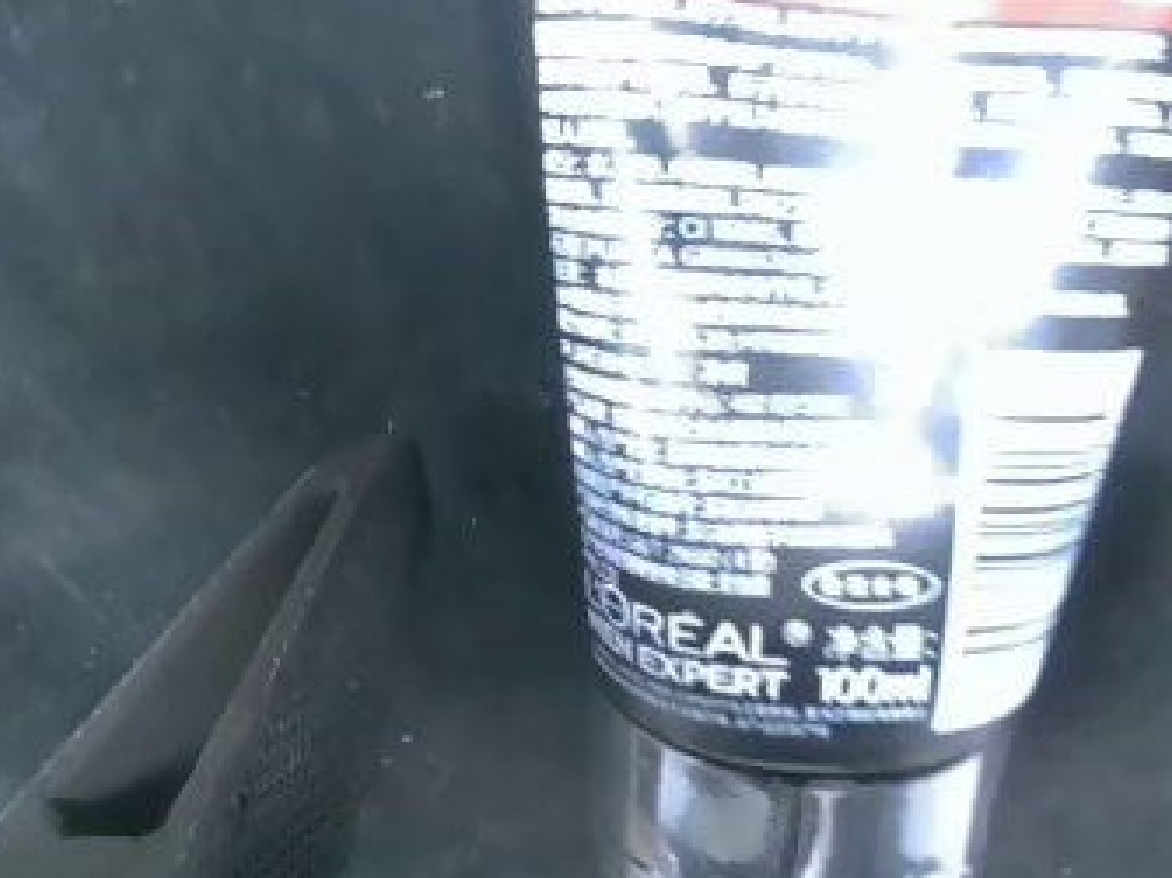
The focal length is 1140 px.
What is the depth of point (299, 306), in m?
0.120
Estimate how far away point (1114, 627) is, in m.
0.161
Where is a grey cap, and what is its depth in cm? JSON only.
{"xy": [799, 869], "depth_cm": 11.5}
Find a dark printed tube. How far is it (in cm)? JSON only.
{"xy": [876, 92], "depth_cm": 9.3}
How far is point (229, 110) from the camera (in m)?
0.106
